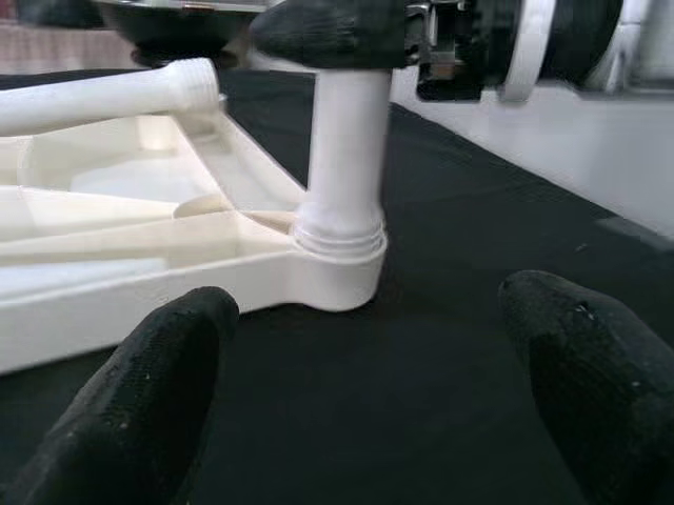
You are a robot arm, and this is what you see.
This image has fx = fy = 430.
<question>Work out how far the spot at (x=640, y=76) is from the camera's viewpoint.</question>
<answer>approximately 18.5 cm</answer>
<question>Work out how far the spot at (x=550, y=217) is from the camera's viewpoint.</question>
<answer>approximately 40.1 cm</answer>
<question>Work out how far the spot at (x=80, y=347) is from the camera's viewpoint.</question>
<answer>approximately 20.9 cm</answer>
